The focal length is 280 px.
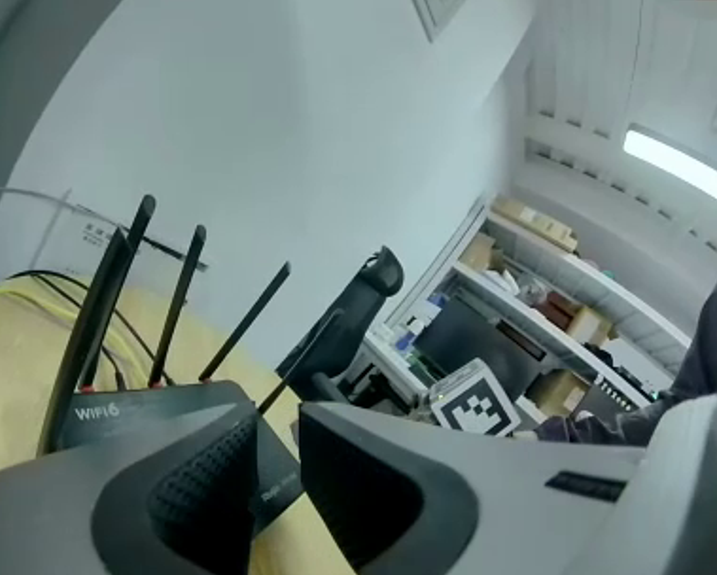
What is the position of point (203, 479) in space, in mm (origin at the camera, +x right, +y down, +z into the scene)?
(-41, 57, 67)

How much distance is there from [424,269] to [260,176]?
1.720 m

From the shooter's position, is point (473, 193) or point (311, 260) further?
point (473, 193)

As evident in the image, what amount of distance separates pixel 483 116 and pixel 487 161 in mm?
413

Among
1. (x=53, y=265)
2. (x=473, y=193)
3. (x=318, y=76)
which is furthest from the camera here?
(x=473, y=193)

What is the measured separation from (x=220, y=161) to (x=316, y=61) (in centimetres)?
28.7

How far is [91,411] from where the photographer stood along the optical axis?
0.538 ft

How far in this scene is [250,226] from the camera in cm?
59.1

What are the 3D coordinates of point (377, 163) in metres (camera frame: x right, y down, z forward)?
(0.063, -0.348, 0.775)

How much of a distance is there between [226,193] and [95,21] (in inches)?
14.80

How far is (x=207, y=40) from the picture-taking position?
0.312m

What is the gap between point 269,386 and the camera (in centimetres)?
53.3

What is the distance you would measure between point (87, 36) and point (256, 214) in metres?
0.457

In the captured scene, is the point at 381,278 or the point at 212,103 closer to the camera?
the point at 212,103

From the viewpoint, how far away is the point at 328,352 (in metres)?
1.293

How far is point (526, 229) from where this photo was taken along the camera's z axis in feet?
6.492

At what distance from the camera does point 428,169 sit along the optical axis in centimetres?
98.0

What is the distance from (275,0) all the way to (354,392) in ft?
5.712

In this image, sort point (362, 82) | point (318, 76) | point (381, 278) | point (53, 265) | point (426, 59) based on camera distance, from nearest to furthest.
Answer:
1. point (53, 265)
2. point (318, 76)
3. point (362, 82)
4. point (426, 59)
5. point (381, 278)

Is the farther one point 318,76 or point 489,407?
point 318,76

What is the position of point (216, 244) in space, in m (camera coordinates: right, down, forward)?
(-0.301, -0.090, 0.553)

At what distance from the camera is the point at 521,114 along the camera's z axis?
203.4 centimetres

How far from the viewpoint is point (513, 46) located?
972 mm
